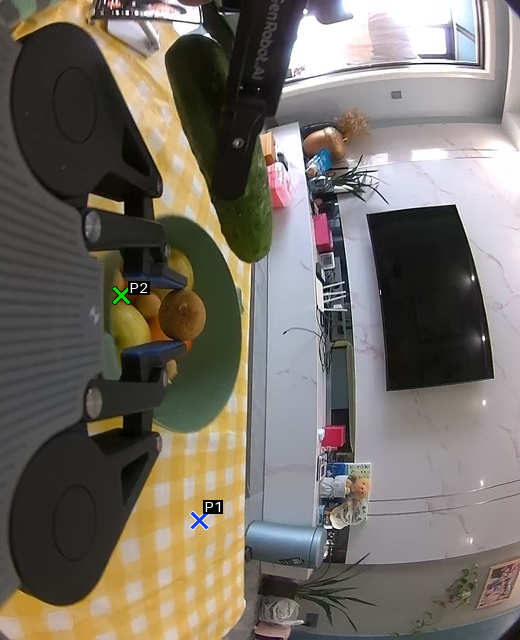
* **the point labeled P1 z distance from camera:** 34 cm.
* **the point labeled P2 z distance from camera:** 24 cm.
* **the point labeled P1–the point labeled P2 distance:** 32 cm.
